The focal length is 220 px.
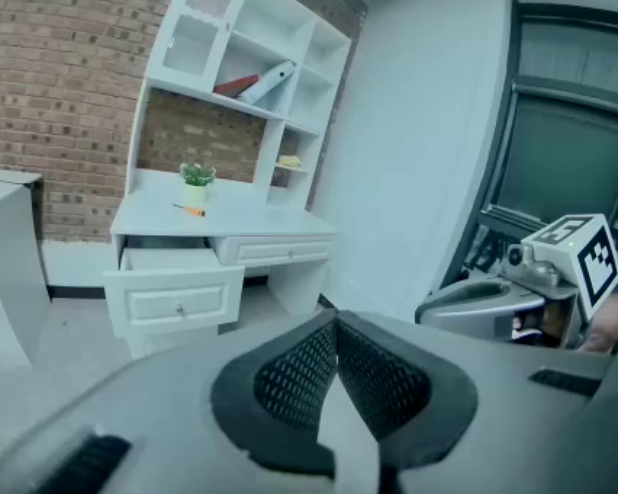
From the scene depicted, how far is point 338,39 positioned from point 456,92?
811mm

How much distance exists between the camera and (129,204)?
0.768 m

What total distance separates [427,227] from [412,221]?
94mm

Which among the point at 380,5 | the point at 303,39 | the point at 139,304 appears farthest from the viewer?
the point at 380,5

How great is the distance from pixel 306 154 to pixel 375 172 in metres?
0.470

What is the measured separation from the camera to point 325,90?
1.180 metres

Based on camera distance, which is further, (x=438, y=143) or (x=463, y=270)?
(x=463, y=270)

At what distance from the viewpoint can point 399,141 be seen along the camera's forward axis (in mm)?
1173

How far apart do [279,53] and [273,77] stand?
0.455 feet

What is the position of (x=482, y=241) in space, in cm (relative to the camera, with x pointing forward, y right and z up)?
(113.3, 106.8, -1.0)

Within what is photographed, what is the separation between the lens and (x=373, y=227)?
54.69 inches

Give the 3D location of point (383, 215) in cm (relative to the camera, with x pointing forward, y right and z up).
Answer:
(132.0, 46.9, 18.9)

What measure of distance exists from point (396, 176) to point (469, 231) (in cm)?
55.6

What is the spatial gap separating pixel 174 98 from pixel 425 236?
1611 mm

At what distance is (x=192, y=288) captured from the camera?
0.617 meters

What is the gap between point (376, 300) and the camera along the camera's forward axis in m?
1.423

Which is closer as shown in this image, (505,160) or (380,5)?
(505,160)

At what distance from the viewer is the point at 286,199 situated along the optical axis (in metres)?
1.516

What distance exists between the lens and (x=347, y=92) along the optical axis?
1.445 meters

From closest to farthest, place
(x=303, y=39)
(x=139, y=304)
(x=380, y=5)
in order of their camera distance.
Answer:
(x=139, y=304) < (x=303, y=39) < (x=380, y=5)

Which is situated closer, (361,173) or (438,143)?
(438,143)

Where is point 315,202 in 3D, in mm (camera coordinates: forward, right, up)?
(1784, 51, 364)

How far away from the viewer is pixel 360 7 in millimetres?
1152
